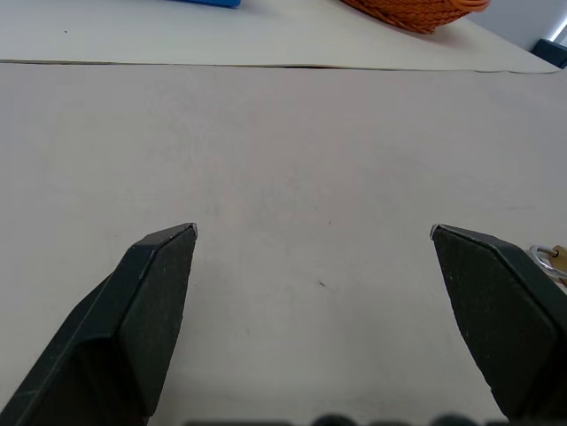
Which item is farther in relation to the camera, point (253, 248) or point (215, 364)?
point (253, 248)

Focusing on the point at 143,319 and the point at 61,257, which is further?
the point at 61,257

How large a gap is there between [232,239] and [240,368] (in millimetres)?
51

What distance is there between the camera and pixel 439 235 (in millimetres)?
100

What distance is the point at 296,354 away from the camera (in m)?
0.115

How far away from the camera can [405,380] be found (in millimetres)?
113

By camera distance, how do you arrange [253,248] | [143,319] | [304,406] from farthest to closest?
[253,248]
[304,406]
[143,319]

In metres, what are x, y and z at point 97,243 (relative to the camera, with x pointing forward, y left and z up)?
(0.121, 0.065, -0.010)

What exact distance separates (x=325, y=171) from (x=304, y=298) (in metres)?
0.082

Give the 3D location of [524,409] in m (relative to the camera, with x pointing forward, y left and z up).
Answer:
(0.065, -0.045, -0.037)

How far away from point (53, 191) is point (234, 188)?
0.071m

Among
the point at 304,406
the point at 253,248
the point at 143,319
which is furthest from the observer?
the point at 253,248

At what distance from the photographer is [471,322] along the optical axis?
0.270 ft

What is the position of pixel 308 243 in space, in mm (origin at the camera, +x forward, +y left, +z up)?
(151, -11, -13)

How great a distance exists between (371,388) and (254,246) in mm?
66

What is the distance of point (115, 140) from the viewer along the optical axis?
0.526 feet

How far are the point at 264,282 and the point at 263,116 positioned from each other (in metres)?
0.117

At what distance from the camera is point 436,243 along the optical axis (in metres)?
0.103

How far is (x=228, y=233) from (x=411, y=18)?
0.466 m

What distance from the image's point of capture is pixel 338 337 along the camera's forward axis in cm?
12.3

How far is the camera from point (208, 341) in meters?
0.109

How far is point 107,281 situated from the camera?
6.5 cm

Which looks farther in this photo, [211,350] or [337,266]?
[337,266]
